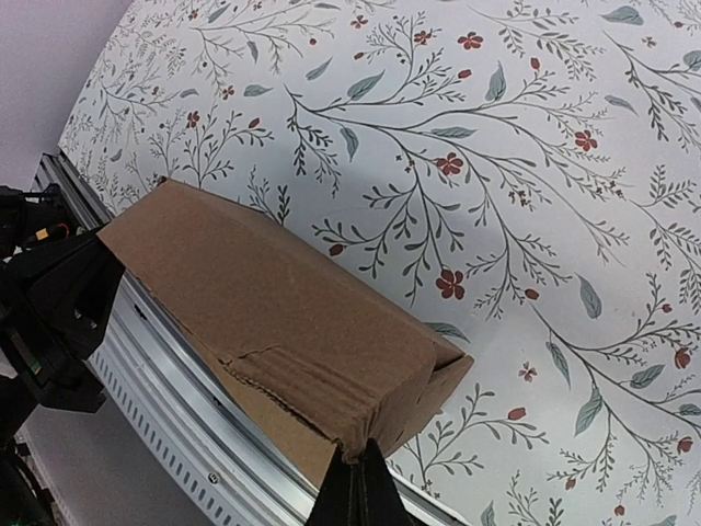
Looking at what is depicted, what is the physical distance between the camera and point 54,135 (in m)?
0.493

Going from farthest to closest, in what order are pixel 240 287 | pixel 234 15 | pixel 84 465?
pixel 84 465 > pixel 234 15 > pixel 240 287

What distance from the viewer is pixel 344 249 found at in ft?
0.799

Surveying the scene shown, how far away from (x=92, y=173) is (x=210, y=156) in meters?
0.233

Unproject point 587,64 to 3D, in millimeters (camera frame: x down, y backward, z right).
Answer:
(-129, -188, 155)

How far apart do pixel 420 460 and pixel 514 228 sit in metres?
0.154

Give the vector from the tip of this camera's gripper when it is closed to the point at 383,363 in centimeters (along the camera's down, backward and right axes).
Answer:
(-2.4, -1.0, 0.8)

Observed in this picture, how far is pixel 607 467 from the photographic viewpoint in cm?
16.3

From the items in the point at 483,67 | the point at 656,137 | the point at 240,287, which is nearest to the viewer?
the point at 240,287

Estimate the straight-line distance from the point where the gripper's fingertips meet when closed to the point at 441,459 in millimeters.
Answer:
143

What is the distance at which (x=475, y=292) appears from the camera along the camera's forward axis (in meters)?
0.208

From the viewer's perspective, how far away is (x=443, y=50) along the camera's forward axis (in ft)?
0.750

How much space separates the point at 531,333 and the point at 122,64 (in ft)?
1.877

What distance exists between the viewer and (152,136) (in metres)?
0.344

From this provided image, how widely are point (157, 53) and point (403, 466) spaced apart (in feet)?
1.613

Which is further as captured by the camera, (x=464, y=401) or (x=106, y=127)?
(x=106, y=127)

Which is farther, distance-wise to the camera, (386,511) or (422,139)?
(422,139)

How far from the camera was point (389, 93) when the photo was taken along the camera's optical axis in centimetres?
24.1

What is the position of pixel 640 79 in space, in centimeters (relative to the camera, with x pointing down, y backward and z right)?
(-11.8, -17.3, 18.8)

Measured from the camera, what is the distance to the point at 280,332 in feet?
0.370

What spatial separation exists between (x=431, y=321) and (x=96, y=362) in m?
0.374

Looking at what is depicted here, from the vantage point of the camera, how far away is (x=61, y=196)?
42.7cm

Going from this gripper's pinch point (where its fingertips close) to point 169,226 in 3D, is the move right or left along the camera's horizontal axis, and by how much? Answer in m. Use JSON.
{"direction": "left", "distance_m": 0.087}

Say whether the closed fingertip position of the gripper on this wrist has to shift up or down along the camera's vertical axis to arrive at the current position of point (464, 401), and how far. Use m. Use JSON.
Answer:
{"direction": "down", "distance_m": 0.031}

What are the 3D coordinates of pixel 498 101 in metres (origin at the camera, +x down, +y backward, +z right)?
(-0.102, -0.211, 0.094)

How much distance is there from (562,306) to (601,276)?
2.9cm

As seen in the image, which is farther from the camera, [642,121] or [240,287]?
[642,121]
